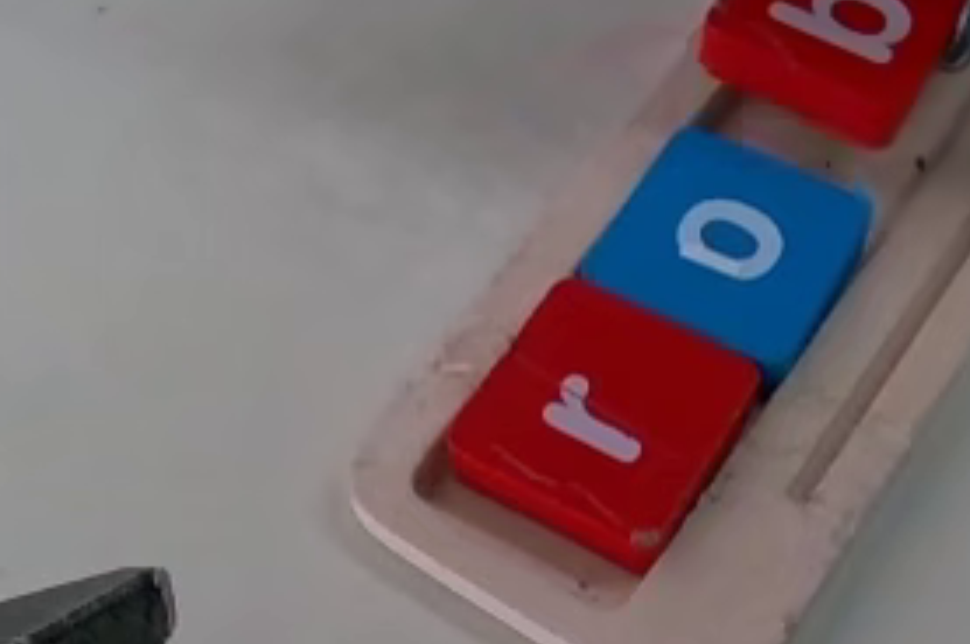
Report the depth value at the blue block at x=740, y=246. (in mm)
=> around 185 mm
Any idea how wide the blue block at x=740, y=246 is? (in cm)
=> around 3 cm
